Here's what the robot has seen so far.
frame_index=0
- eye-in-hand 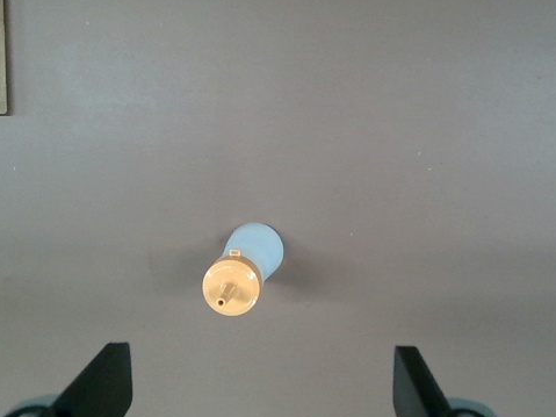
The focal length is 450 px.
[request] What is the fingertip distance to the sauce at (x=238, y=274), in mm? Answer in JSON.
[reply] {"estimate_mm": 246}
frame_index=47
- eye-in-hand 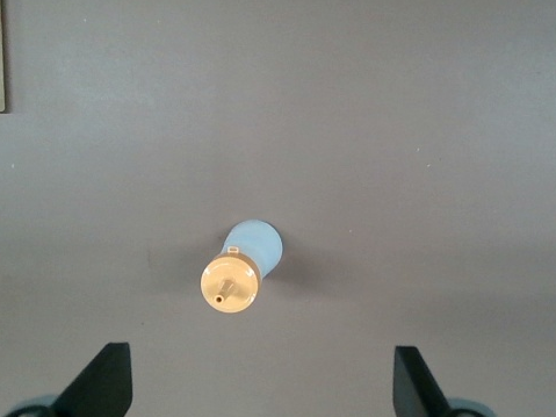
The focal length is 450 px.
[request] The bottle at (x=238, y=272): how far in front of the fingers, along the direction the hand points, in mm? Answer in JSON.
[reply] {"estimate_mm": 239}
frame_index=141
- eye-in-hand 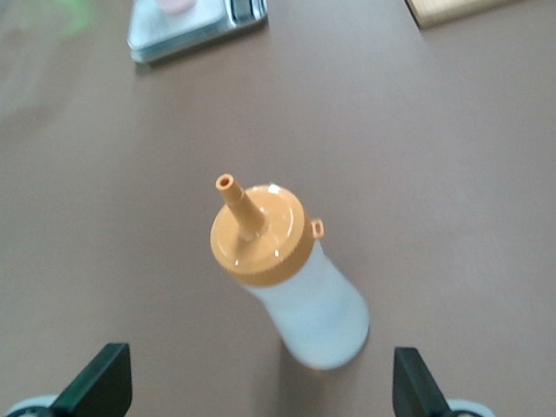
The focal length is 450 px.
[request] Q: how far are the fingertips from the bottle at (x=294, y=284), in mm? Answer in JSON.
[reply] {"estimate_mm": 75}
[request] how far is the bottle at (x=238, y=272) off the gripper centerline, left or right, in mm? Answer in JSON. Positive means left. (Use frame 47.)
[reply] {"left_mm": 39}
